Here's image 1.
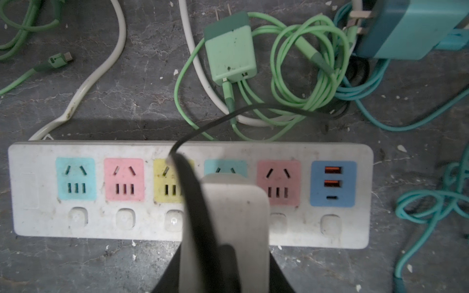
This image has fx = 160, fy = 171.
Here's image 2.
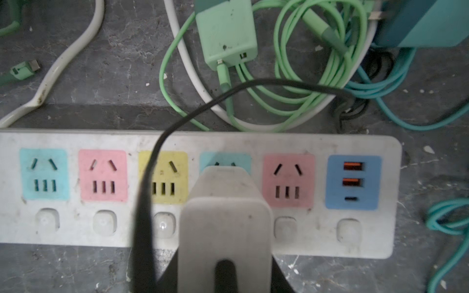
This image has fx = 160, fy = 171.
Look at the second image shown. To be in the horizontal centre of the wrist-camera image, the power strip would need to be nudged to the left.
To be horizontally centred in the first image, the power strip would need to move right.
